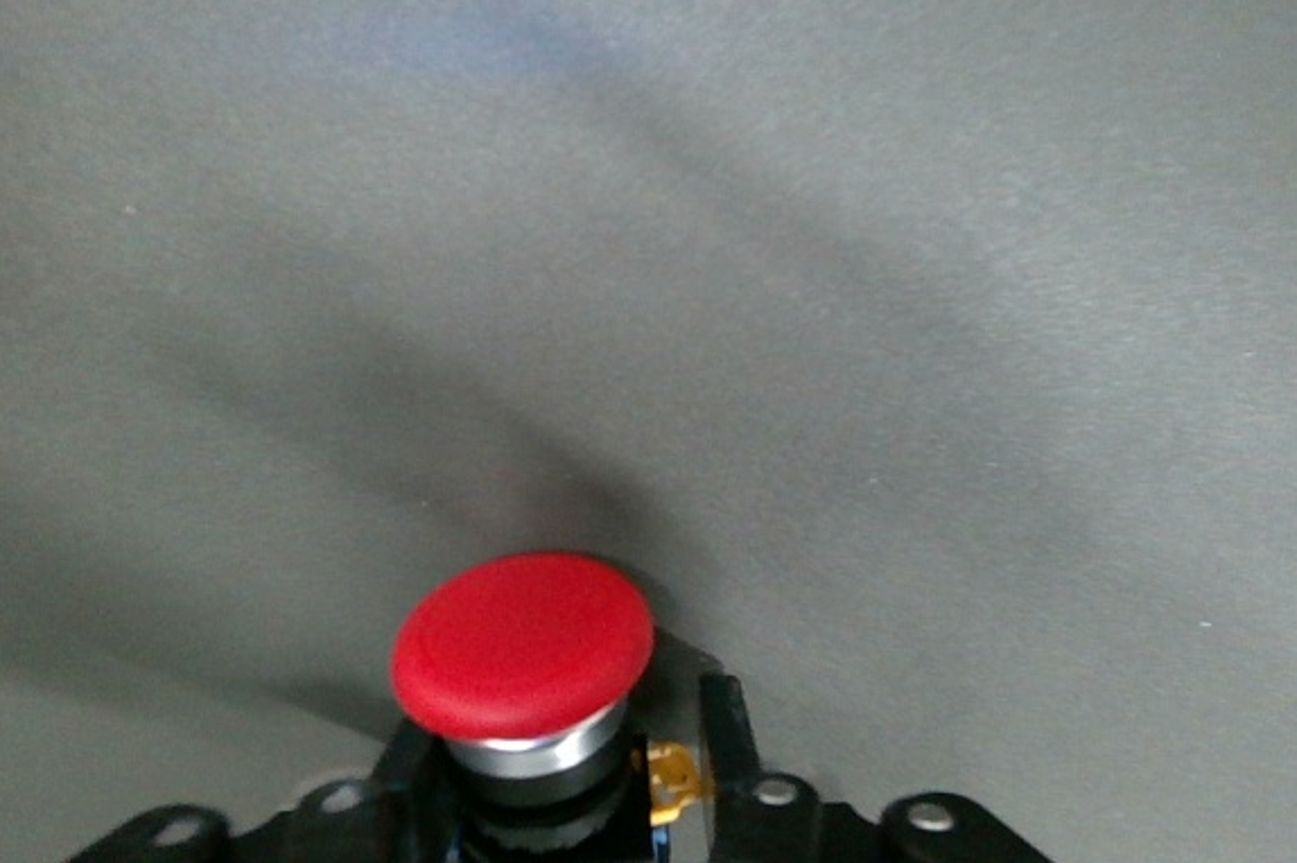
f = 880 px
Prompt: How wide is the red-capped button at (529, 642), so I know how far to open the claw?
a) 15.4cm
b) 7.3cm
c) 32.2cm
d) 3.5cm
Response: d

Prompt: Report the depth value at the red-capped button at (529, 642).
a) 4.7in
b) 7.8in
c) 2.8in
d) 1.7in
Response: a

